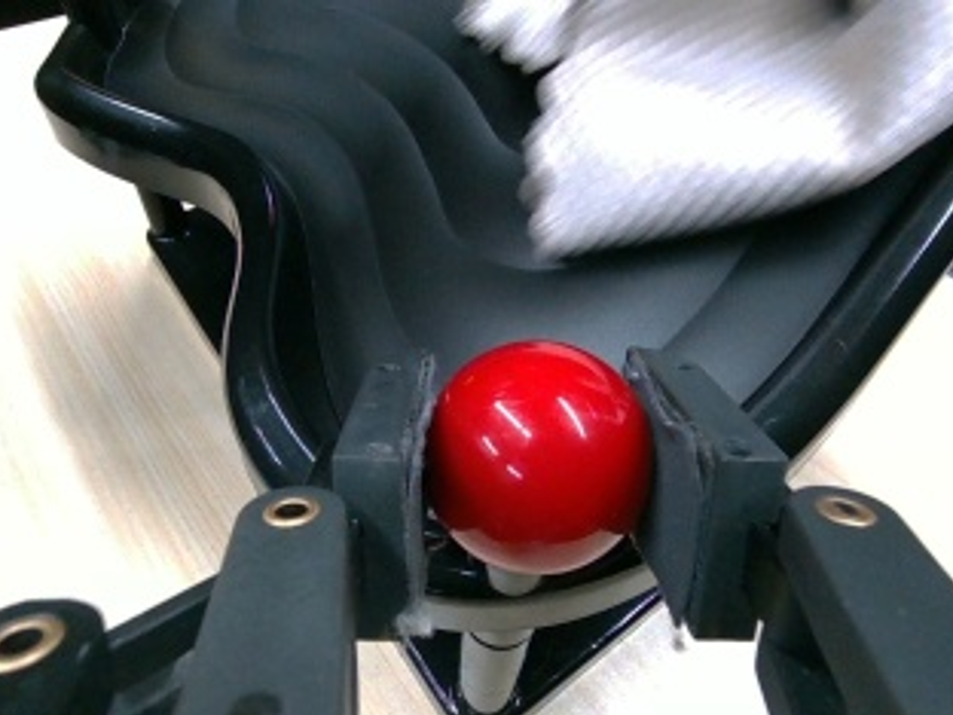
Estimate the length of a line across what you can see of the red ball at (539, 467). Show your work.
True size ≈ 3.0 cm
Opposite edges: (539, 340), (539, 572)
Apparent size = 572 - 340 = 232 px
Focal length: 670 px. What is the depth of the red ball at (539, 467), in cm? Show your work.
Depth = focal length × true size / apparent size = 670 × 3.0 / 232 = 8.7 cm
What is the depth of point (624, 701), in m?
0.20
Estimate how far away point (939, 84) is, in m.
0.12
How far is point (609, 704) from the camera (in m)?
0.20
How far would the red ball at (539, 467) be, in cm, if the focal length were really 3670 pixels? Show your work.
Depth = focal length × true size / apparent size = 3670 × 3.0 / 232 = 47.5 cm
